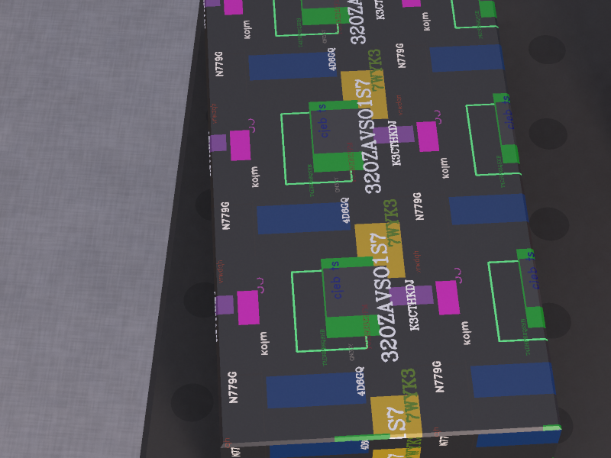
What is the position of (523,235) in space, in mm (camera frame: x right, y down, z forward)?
(60, 2, 477)

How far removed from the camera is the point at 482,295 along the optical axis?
1.529 ft

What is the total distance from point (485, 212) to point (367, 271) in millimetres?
39

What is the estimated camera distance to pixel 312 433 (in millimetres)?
443

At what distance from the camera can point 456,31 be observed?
0.52 metres

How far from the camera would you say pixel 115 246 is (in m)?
1.45

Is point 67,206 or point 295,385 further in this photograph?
point 67,206

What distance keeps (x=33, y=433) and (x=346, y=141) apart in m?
0.91

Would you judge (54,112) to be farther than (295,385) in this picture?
Yes

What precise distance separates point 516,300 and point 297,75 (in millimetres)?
97

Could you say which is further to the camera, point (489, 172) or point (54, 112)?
point (54, 112)

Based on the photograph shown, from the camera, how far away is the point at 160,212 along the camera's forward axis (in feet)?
4.82

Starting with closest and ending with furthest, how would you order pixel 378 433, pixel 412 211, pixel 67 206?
1. pixel 378 433
2. pixel 412 211
3. pixel 67 206

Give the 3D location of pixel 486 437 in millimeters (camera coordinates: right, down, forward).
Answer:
(47, 54, 446)

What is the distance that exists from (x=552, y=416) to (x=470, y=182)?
7.6cm

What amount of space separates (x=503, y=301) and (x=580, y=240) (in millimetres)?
68

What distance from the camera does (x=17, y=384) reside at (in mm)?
1379

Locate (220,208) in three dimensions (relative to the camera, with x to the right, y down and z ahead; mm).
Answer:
(-24, -6, 481)

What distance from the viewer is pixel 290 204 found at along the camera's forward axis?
482 mm

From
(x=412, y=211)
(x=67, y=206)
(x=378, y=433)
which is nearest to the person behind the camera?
(x=378, y=433)

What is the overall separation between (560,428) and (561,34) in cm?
17.0

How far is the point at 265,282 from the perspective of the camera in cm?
46.8

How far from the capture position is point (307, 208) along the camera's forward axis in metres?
0.48
